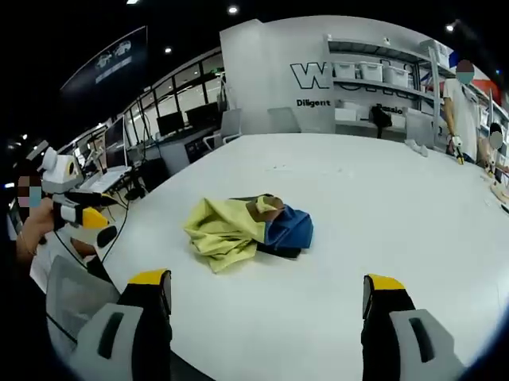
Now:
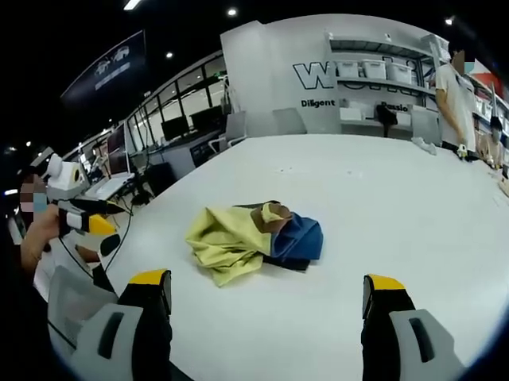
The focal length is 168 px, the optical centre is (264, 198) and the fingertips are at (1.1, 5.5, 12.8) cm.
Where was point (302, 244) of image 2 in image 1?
[294, 233]
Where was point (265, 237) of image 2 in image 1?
[259, 226]
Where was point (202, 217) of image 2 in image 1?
[200, 208]
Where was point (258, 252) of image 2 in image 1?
[252, 240]
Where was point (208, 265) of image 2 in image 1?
[205, 253]
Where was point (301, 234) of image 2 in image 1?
[293, 224]
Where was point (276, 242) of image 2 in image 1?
[269, 230]
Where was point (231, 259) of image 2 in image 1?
[227, 247]
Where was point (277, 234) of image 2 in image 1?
[271, 223]
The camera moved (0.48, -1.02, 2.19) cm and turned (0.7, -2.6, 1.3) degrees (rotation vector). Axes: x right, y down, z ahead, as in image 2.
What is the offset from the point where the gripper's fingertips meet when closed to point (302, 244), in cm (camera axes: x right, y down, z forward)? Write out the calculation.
In image 1: (294, 233)
Lens distortion: small
With the camera's turn undone = (294, 233) rotated by (-0.7, 2.6, -1.3) degrees = (303, 235)
Parallax in y = 235 - 244 = -9 px, too small to triangulate
Depth ~ 25.7 cm
Right of the camera ~ 6.2 cm
Down from the camera ~ 7.4 cm
From the fingertips = (right, down, depth) - fingertips = (6.2, 7.4, 25.7) - (1.1, 5.5, 12.8) = (5.1, 1.9, 12.9) cm
Would closing now pinch that exact spot? no
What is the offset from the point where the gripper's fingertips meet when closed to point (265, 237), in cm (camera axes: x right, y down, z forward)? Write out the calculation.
In image 1: (259, 226)
Lens distortion: small
With the camera's turn undone = (259, 226) rotated by (-0.7, 2.6, -1.3) degrees = (267, 228)
Parallax in y = 228 - 237 = -9 px, too small to triangulate
Depth ~ 24.5 cm
Right of the camera ~ 0.2 cm
Down from the camera ~ 5.9 cm
From the fingertips = (right, down, depth) - fingertips = (0.2, 5.9, 24.5) - (1.1, 5.5, 12.8) = (-0.9, 0.4, 11.7) cm
Would closing now pinch that exact spot? no
